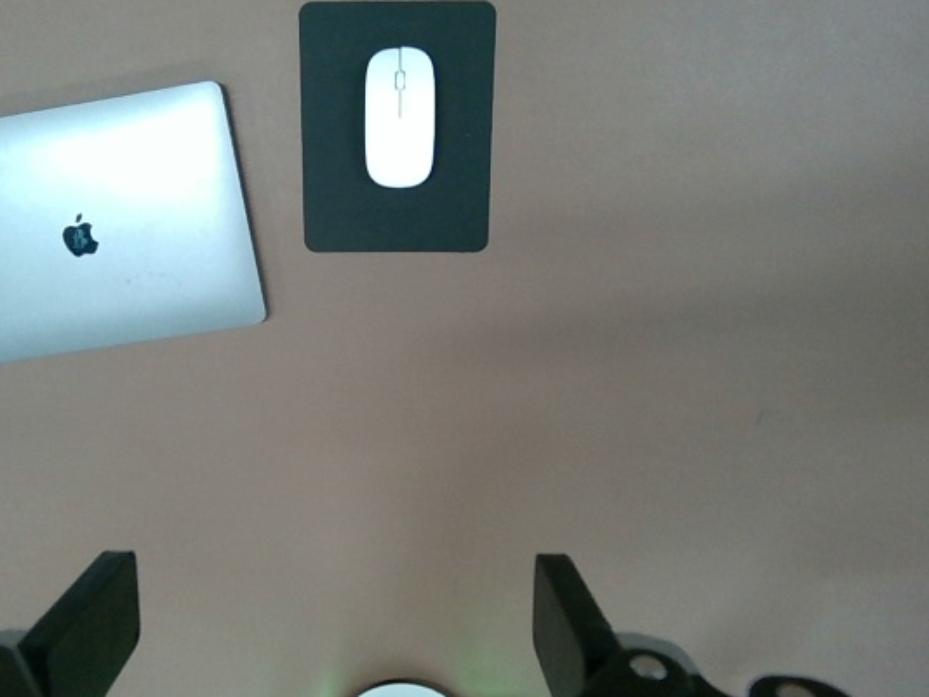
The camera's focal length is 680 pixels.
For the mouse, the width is 5.7 cm.
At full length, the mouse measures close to 11.3 cm.
